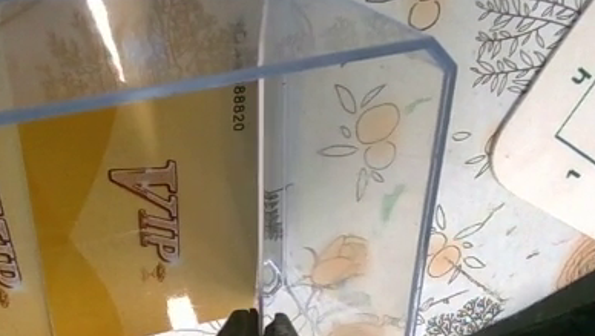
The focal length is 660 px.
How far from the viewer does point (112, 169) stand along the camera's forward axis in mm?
141

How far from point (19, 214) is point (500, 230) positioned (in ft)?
0.496

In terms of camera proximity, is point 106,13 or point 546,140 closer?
point 106,13

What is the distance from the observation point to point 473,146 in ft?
0.649

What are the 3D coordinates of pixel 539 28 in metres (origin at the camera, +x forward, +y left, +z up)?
(0.188, -0.066, 0.038)

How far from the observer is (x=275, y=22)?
140 mm

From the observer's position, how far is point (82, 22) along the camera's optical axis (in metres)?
0.127

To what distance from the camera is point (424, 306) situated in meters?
0.222

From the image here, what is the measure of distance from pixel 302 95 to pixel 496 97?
6.1 centimetres

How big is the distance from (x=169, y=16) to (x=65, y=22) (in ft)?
0.065

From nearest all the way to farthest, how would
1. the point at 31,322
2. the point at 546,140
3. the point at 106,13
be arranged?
the point at 106,13, the point at 31,322, the point at 546,140

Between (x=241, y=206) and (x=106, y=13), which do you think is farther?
(x=241, y=206)

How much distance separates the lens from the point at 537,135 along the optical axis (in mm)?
205

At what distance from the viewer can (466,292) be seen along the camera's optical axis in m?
0.228

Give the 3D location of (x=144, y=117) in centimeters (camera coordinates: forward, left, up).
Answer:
(13.6, 3.1, 1.0)

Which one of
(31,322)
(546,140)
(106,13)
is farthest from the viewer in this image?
(546,140)

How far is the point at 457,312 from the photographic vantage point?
231 millimetres

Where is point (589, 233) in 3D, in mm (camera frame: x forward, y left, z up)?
(239, -104, -24)

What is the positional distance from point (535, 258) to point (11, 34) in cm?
18.7

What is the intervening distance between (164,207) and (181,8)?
0.044 metres

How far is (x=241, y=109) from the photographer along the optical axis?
14.5 centimetres

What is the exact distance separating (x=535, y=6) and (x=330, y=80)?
61 millimetres

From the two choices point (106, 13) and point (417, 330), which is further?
point (417, 330)
